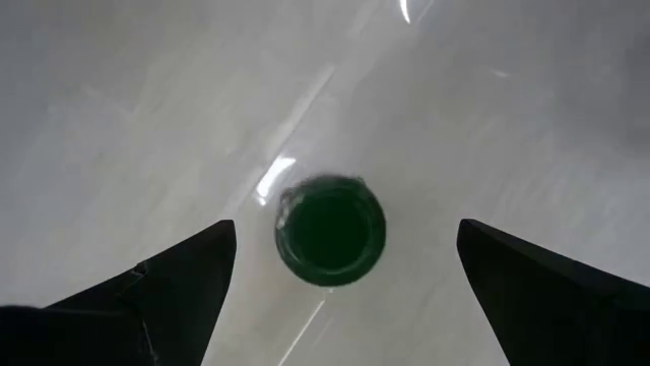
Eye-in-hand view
Operator: Which object lies further away from the lens, pixel x=595, y=159 or the green lid @ x=330, y=229?
Robot: pixel x=595, y=159
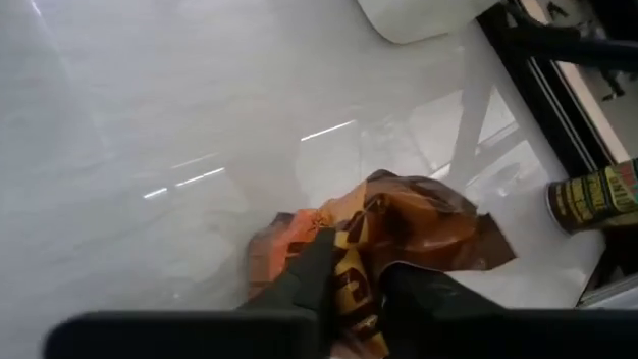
Operator: Which object lies further away from the lens, pixel x=217, y=31 or pixel x=473, y=235?
Robot: pixel x=217, y=31
